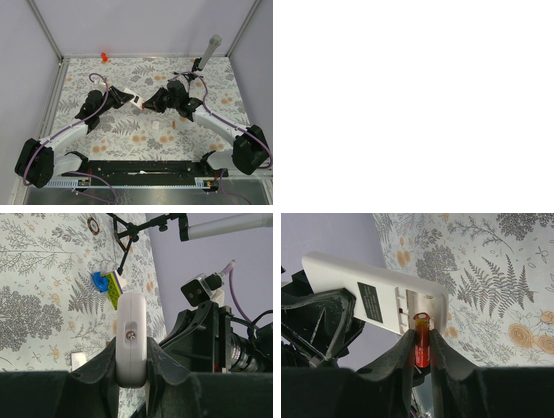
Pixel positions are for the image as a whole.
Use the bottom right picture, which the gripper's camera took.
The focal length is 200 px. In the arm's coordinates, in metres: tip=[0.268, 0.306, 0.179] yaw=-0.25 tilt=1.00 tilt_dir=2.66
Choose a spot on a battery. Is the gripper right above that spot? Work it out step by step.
Battery: at (421, 348)
Spot straight below the gripper: (552, 270)
Gap right in the picture ≈ 0.008 m, after correcting for the viewing angle (in raw pixels, the point is left of the landing spot)
Gap up in the picture ≈ -0.006 m
Picture right, in the arm's axes = (cos(yaw), sin(yaw)) = (cos(-0.25), sin(-0.25)) = (0.969, -0.247)
Picture up, in the arm's axes = (-sin(yaw), cos(yaw)) = (0.247, 0.969)
Move = gap right × picture right + gap up × picture up = 0.008 × (0.969, -0.247) + (-0.006) × (0.247, 0.969) = (0.006, -0.008) m
Goal = tip + move = (0.268, 0.306) + (0.006, -0.008) = (0.274, 0.298) m
Distance to move = √(0.006² + (-0.008)²) = 0.010 m
Lined up (within 0.02 m)? 0.010 < 0.02, so yes
